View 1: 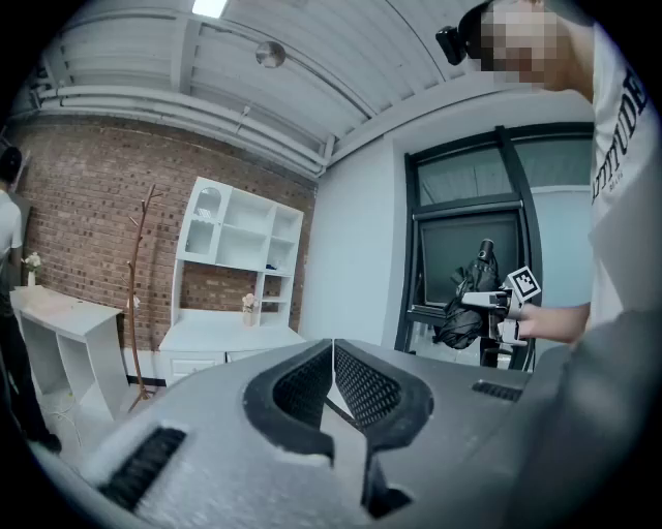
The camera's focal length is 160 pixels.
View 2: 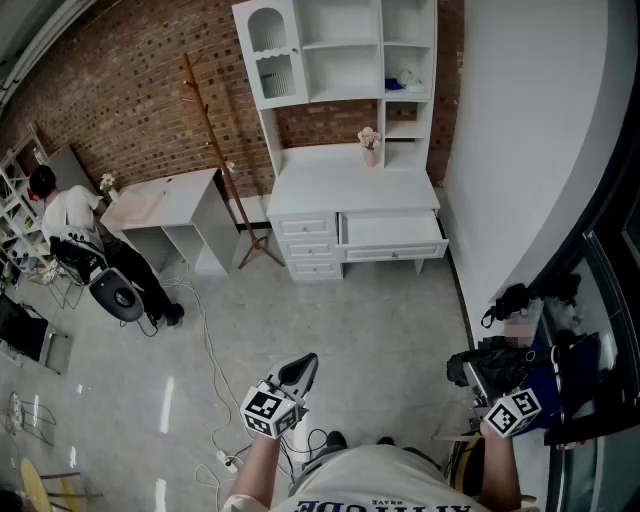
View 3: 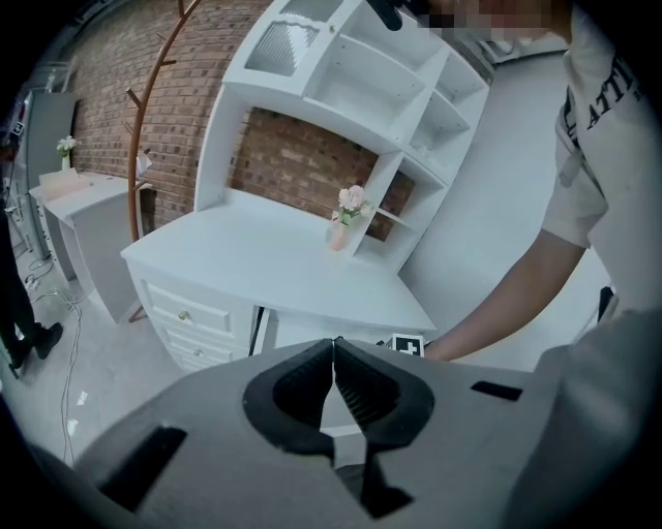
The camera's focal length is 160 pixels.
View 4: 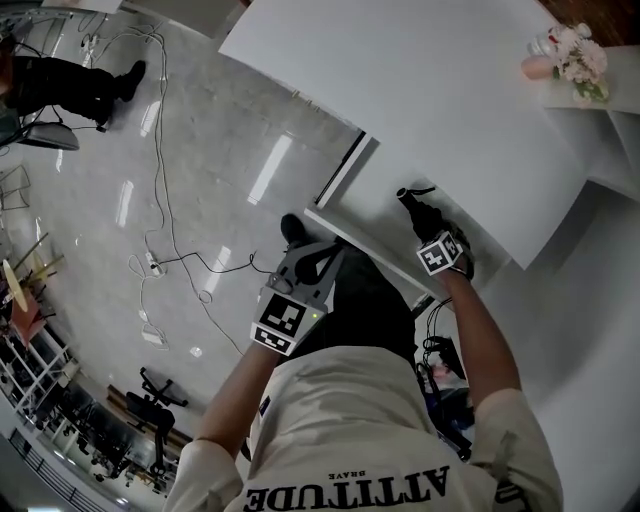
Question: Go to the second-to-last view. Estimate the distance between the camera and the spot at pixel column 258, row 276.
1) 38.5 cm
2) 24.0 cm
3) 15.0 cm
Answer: 1

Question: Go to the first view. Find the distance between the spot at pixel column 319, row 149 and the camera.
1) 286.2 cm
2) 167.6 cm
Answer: 2

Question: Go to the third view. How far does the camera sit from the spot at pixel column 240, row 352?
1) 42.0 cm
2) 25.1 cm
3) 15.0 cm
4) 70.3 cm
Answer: 1

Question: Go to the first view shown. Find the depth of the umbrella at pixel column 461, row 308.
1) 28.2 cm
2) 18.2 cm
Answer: 1

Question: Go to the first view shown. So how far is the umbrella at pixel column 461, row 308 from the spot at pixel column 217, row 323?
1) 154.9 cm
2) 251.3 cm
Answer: 1

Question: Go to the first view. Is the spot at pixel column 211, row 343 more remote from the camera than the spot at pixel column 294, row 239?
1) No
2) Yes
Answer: 1

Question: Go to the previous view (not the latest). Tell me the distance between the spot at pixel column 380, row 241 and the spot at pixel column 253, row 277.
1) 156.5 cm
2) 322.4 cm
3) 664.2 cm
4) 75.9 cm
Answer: 4

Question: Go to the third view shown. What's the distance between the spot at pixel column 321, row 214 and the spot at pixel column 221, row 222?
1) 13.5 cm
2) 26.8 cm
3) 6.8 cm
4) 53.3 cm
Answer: 4

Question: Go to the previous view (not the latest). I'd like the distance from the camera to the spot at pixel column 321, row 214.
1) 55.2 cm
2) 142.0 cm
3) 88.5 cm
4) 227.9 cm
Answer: 3

